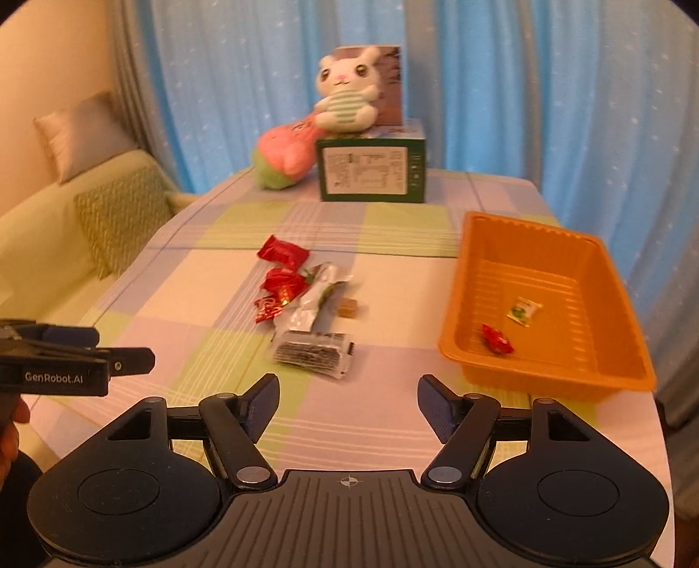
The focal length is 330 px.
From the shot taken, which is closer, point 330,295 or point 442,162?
point 330,295

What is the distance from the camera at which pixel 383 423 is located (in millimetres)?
274

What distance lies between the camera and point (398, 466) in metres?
0.241

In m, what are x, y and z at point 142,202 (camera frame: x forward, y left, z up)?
(1.103, 0.847, 0.409)

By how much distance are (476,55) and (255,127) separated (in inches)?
30.61

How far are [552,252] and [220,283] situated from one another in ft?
1.567

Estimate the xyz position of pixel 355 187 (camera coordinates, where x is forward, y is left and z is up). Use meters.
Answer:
(0.592, -0.013, 0.216)

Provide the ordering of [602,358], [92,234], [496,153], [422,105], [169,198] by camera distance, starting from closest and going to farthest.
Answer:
[602,358] → [422,105] → [496,153] → [92,234] → [169,198]

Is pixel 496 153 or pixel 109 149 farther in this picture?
pixel 109 149

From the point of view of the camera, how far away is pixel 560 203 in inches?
29.54

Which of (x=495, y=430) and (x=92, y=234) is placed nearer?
(x=495, y=430)

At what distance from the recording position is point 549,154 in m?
0.662

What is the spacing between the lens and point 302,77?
2.692ft

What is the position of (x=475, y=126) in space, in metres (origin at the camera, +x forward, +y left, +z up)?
(0.751, -0.343, 0.480)

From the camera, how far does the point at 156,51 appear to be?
93.3 centimetres

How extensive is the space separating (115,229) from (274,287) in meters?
1.065

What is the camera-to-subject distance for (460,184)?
66.3 centimetres

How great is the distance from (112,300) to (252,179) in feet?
1.563

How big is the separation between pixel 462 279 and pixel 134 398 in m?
0.380

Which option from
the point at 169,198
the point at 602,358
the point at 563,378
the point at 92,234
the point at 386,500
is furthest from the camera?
the point at 169,198

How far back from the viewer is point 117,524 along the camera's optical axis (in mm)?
35

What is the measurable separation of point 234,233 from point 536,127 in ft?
2.307

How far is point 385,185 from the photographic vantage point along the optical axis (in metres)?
0.580
